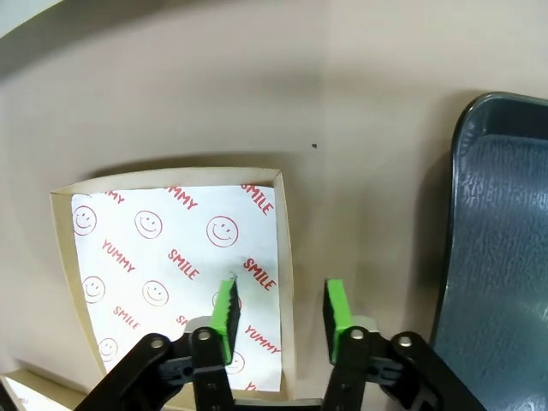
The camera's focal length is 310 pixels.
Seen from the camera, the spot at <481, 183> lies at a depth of 141 mm.
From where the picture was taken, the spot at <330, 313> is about 119 mm away.
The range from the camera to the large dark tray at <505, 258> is 147 mm.
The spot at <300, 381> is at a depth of 185 mm.
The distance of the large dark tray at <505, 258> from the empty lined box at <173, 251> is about 197 mm.
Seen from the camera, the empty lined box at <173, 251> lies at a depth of 174 mm.
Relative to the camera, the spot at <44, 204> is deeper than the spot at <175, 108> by 24 mm.
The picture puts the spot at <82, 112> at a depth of 162 mm.
